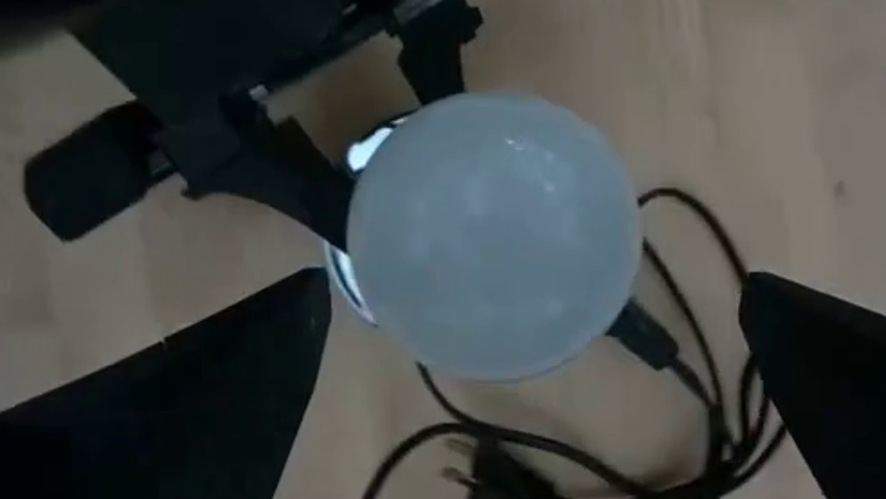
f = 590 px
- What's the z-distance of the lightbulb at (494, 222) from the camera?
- About 0.128 meters.
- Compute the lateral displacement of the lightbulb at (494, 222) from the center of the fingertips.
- 0.008 meters left.
